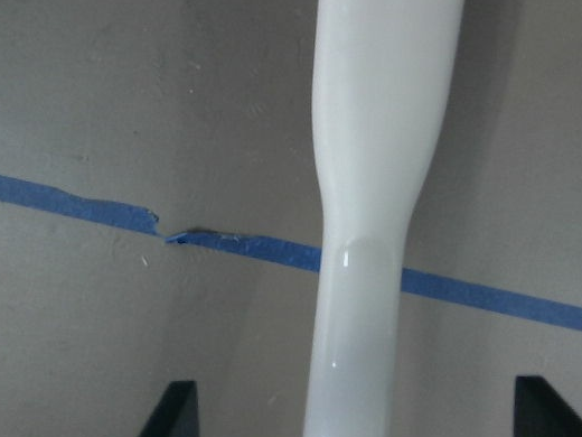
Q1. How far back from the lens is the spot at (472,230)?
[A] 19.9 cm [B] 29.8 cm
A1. [A] 19.9 cm

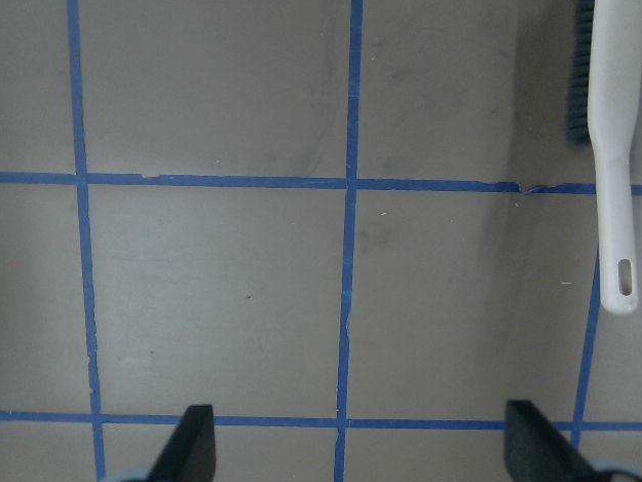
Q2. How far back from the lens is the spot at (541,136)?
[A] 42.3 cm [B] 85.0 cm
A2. [A] 42.3 cm

